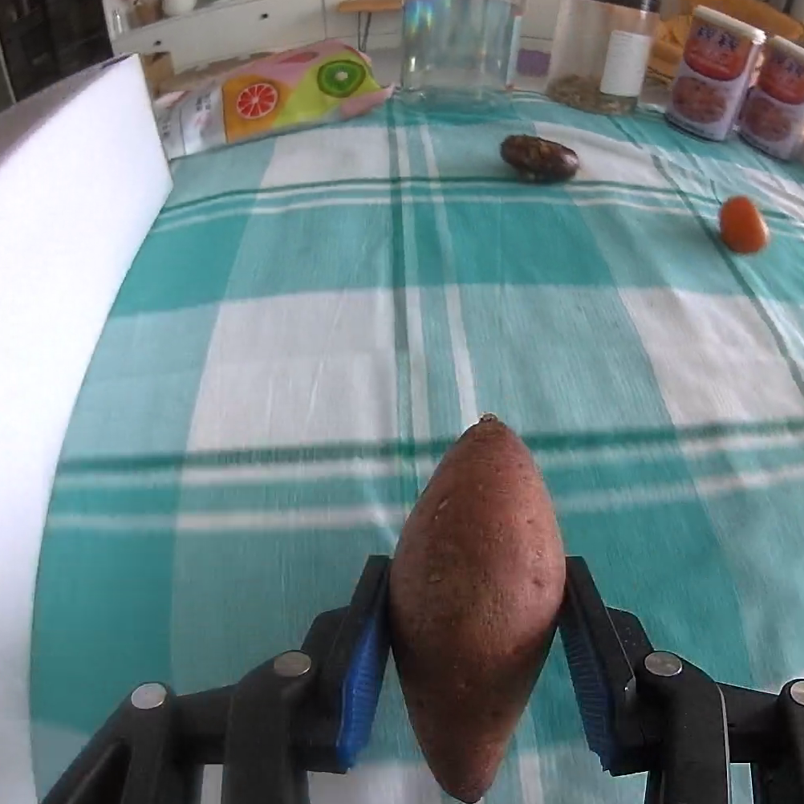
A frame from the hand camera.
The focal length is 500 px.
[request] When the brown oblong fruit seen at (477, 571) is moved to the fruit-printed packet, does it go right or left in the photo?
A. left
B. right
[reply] A
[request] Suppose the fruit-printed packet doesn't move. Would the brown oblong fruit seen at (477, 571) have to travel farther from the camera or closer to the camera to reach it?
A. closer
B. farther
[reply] B
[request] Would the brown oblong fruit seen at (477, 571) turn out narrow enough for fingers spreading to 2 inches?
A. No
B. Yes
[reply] B
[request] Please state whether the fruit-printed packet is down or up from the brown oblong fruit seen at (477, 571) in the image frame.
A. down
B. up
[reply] B
